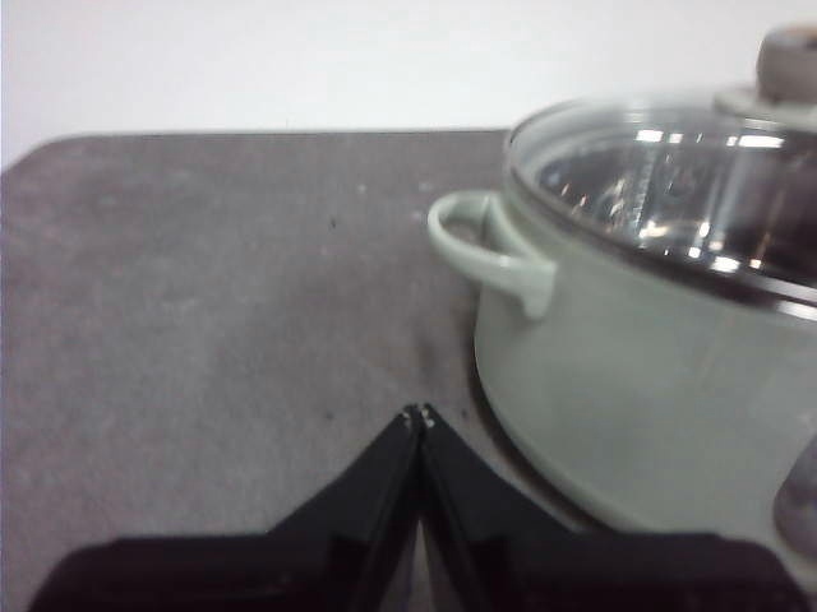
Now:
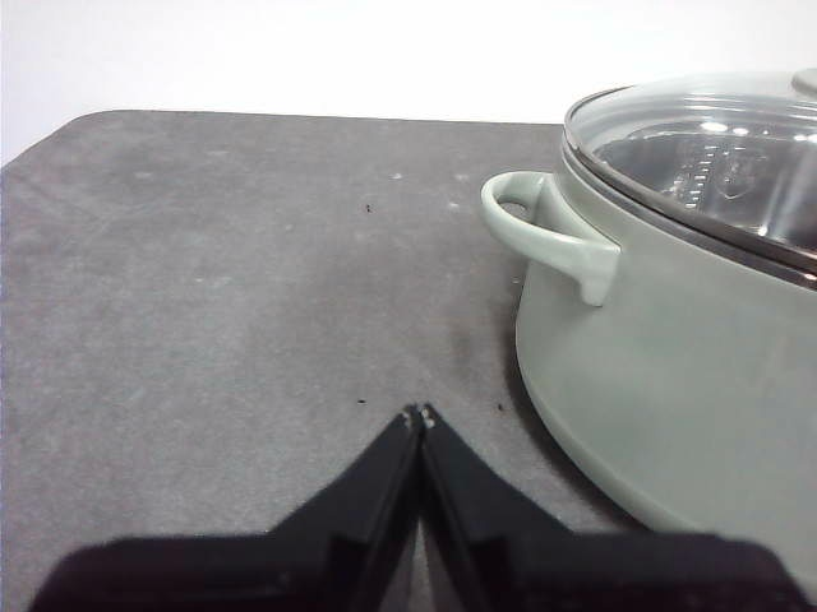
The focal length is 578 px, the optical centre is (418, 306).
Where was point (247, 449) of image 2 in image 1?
[217, 471]
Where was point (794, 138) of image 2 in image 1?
[725, 143]
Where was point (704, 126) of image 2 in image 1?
[641, 134]
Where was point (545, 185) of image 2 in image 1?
[490, 205]
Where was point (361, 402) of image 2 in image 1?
[329, 417]
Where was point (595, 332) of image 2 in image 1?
[540, 342]
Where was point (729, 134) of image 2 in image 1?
[666, 142]
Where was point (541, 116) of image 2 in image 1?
[502, 122]
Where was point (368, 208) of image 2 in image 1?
[333, 223]
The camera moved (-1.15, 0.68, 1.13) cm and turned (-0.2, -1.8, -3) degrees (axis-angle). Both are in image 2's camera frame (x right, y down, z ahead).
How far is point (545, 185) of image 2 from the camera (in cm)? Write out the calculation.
Match in image 1: (490, 205)
Lens distortion: small
Corrected for the turn = (490, 205) rotated by (0.2, 1.8, 3) degrees = (514, 207)
Disparity in x = 514 - 545 = -31 px
Pixels from centre = 514 - 418 = 96 px
Depth = (focal length * move right - pixels from centre * move ahead) / disparity = (578 * (-1.15) - 96 * 1.13) / (-31) = (-664.7 - 108.48) / (-31) = -773.18 / (-31) = 24.9 cm
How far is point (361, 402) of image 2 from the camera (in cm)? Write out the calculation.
Match in image 1: (329, 417)
Lens distortion: small
Corrected for the turn = (329, 417) rotated by (0.2, 1.8, 3) degrees = (342, 410)
Disparity in x = 342 - 361 = -19 px
Pixels from centre = 342 - 418 = -76 px
Depth = (focal length * move right - pixels from centre * move ahead) / disparity = (578 * (-1.15) - (-76) * 1.13) / (-19) = (-664.7 - (-85.88)) / (-19) = -578.82 / (-19) = 30.5 cm
